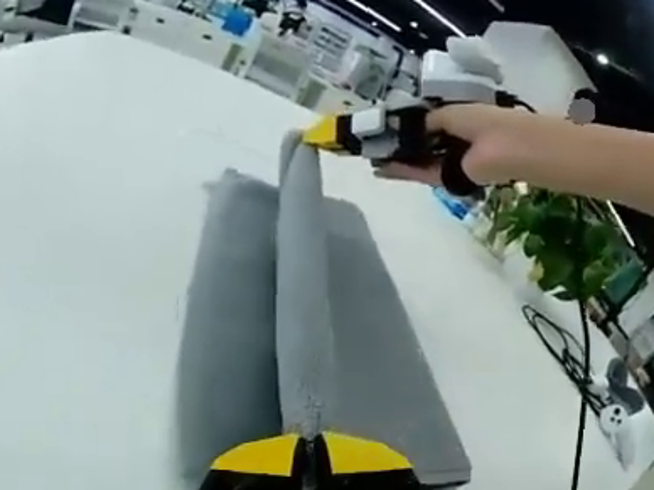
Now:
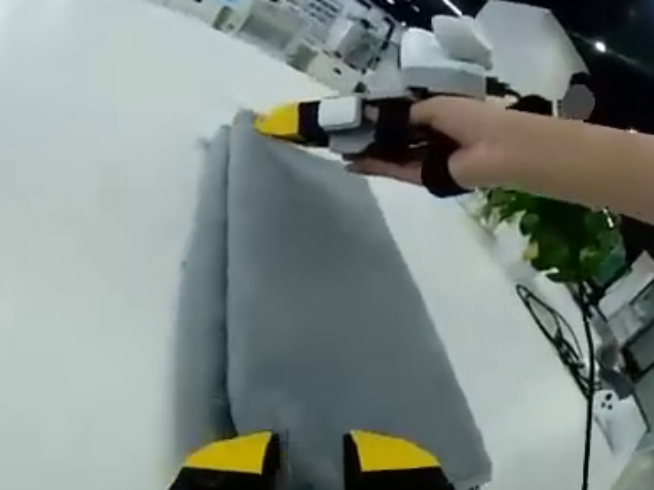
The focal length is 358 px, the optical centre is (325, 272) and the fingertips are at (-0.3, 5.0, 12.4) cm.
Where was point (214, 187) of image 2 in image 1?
[217, 226]
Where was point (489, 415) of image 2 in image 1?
[485, 432]
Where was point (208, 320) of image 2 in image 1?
[210, 341]
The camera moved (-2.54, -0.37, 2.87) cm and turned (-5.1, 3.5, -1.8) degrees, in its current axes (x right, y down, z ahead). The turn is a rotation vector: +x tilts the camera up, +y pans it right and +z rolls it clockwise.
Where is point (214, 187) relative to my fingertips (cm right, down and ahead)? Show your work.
Match in image 1: (217, 226)
Lens distortion: small
Corrected for the turn = (217, 226) rotated by (5.1, -3.5, 1.8) degrees = (193, 188)
Parallax in x = 193 − 214 = -21 px
Pixels from centre = 193 − 325 = -132 px
Depth = (focal length × move right − pixels from centre × move ahead) / parallax = (358 × (-2.54) − (-132) × 2.87) / (-21) = (-909.32 − (-378.84)) / (-21) = -530.48 / (-21) = 25.3 cm
Right of the camera ≈ -8.2 cm
Down from the camera ≈ -6.3 cm
Offset = (right, down, depth) − fingertips = (-8.2, -6.3, 25.3) − (-0.3, 5.0, 12.4) = (-7.9, -11.3, 12.9) cm
Is that point where the fingertips would close? no
